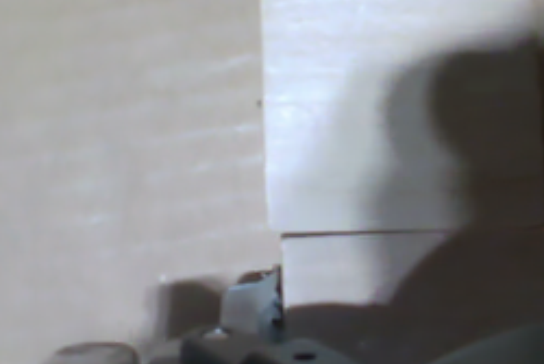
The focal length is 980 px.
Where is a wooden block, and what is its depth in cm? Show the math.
Pixel: (401, 81)
Edge pixels: (263, 105), (535, 94)
Apparent size = sqrt((535 - 263)**2 + (105 - 94)**2) = 272 px
Physical size ~ 4.7 cm
Depth = focal length * physical size / apparent size = 980 * 4.7 / 272 = 16.9 cm
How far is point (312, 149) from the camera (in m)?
0.173
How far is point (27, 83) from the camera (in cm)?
23.4
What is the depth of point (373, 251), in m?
0.170
